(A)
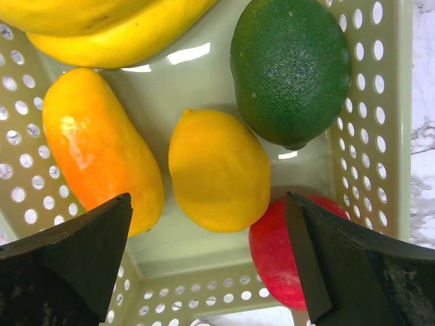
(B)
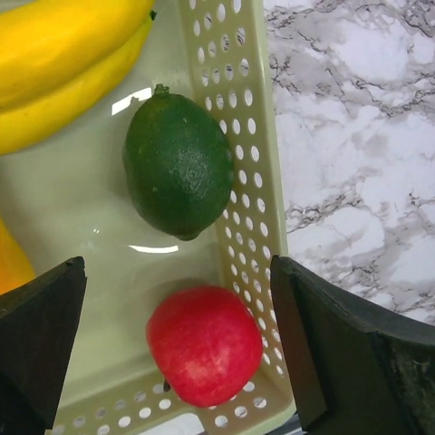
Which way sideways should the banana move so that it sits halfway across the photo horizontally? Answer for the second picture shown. right
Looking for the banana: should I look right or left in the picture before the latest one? left
